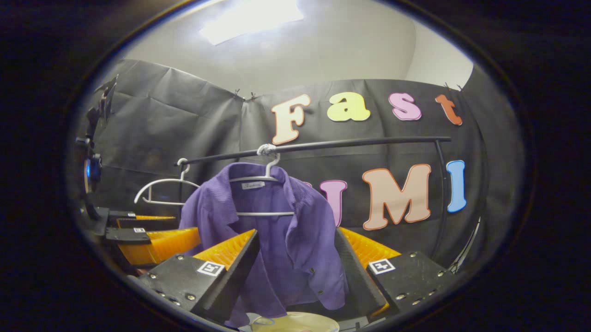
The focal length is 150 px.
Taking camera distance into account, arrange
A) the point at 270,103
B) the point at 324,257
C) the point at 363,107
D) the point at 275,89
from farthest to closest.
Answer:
1. the point at 275,89
2. the point at 270,103
3. the point at 363,107
4. the point at 324,257

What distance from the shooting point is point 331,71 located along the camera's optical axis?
3.054 ft

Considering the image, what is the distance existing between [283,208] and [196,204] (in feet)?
0.66

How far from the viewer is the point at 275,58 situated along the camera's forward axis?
1.02 metres

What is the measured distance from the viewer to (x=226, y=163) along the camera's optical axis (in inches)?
28.26

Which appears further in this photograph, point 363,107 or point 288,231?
point 363,107

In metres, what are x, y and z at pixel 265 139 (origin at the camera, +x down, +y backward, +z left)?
(-0.203, -0.856, 0.186)

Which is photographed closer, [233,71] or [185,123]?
[185,123]

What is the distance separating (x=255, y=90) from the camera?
1115 millimetres

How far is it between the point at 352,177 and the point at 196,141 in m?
0.79

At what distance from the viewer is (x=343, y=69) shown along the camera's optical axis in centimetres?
88.4

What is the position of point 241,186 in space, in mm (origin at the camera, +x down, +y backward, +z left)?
(44, -314, 123)

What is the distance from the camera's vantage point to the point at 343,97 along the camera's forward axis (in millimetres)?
754

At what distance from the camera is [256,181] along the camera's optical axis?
330 mm

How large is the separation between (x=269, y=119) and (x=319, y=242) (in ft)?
2.77

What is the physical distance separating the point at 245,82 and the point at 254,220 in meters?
1.51

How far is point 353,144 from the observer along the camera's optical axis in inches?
12.63

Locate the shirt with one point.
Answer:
[281,235]
